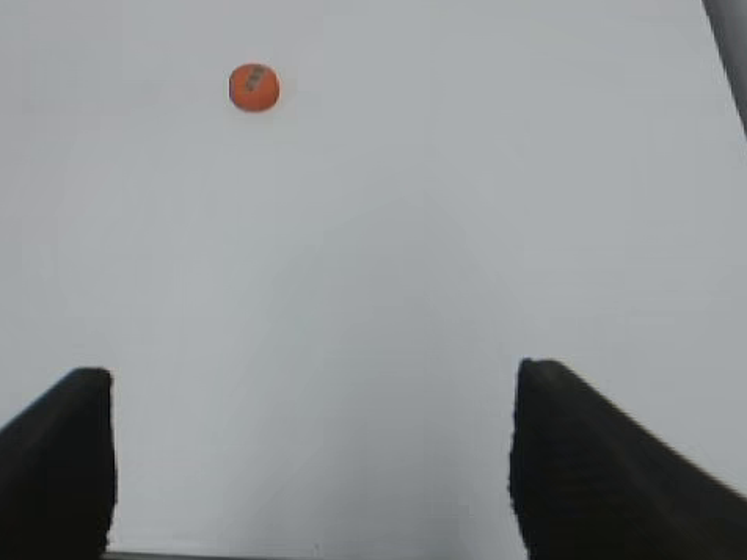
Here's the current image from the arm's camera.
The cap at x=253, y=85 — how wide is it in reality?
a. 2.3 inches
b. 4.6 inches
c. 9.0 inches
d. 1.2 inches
d
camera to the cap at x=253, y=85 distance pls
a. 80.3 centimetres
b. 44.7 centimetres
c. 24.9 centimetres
b
